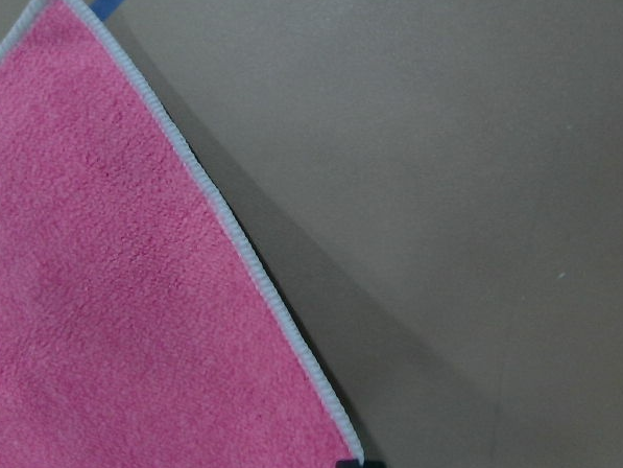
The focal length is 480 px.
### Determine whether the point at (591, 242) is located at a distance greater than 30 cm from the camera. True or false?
false

